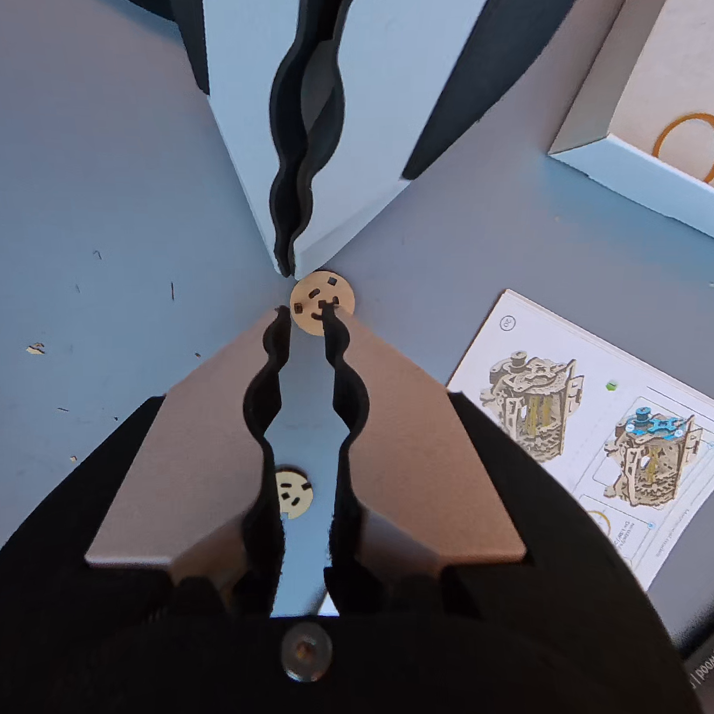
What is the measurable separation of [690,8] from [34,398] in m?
0.29

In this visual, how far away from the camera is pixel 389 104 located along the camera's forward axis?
0.10 metres

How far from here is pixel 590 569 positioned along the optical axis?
2.64 inches

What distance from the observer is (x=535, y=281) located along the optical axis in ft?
0.61

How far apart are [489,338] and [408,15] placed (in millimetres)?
127

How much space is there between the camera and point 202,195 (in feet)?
0.51

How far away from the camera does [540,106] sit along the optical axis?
16.6cm

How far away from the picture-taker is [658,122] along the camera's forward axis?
174 millimetres

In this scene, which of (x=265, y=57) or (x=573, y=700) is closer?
(x=573, y=700)

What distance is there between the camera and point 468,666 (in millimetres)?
51

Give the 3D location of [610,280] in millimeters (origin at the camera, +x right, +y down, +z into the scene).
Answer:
(102, -32, 190)

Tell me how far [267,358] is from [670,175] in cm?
14.1

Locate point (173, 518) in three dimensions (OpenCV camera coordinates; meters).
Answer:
(-0.030, 0.026, 0.067)

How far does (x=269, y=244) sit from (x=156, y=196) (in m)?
0.05

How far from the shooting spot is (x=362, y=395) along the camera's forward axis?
0.316ft

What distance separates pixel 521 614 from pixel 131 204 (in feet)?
0.55

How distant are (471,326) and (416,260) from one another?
0.04 meters

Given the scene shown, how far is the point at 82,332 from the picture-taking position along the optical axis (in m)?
0.16

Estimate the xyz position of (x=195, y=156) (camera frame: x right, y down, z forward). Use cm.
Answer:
(-6.0, -7.4, 15.2)
